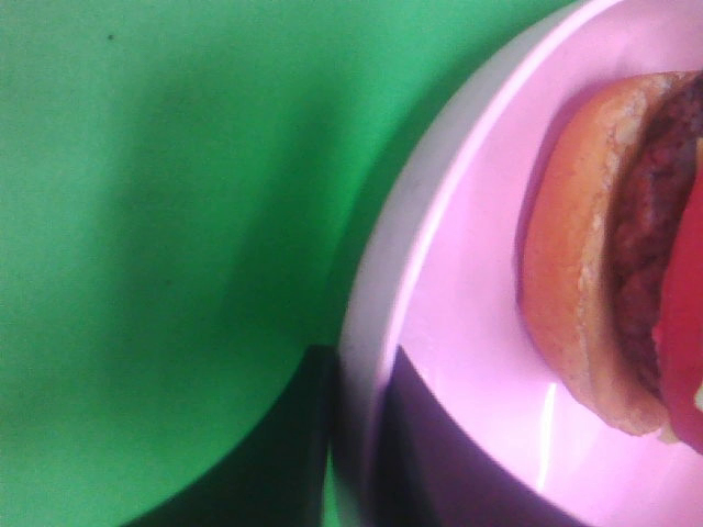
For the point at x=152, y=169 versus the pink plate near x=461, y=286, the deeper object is the pink plate near x=461, y=286.
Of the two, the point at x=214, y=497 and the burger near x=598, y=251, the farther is the burger near x=598, y=251.
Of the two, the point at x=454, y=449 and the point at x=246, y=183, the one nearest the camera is the point at x=454, y=449.
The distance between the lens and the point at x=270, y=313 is 12.8 centimetres.
